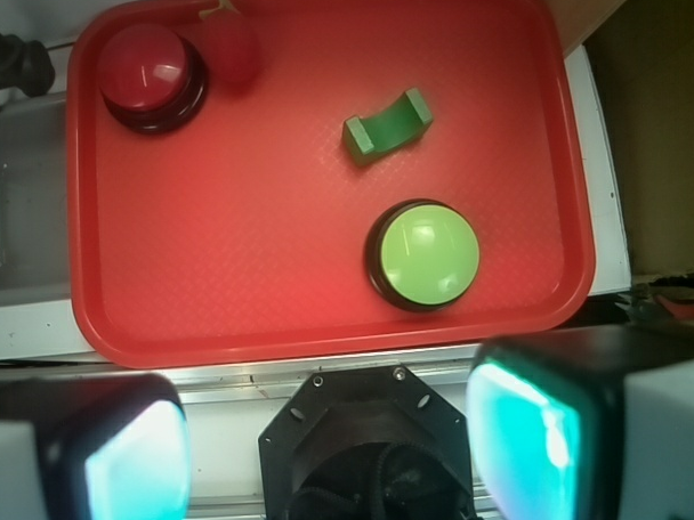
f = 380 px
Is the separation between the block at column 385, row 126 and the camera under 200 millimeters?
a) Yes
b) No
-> b)
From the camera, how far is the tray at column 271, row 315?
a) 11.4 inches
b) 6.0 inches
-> a)
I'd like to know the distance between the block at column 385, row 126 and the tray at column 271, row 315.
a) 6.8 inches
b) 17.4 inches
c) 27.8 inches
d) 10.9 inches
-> a)
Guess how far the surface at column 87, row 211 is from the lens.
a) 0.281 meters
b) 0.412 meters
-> a)
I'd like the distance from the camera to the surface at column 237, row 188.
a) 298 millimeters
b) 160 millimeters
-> a)
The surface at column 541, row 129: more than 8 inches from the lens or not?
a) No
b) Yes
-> b)
